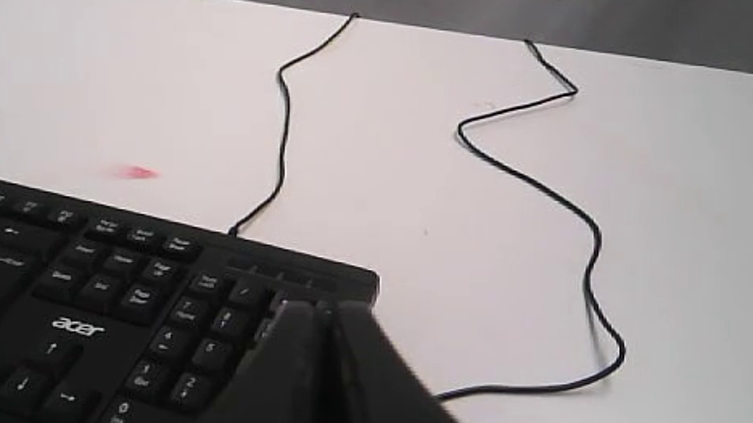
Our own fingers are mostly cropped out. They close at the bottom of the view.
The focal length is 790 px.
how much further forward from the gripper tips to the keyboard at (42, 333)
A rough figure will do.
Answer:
~7 in
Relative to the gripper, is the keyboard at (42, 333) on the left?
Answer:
yep
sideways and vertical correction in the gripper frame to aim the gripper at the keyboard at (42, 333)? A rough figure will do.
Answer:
left 4 in / down 4 in
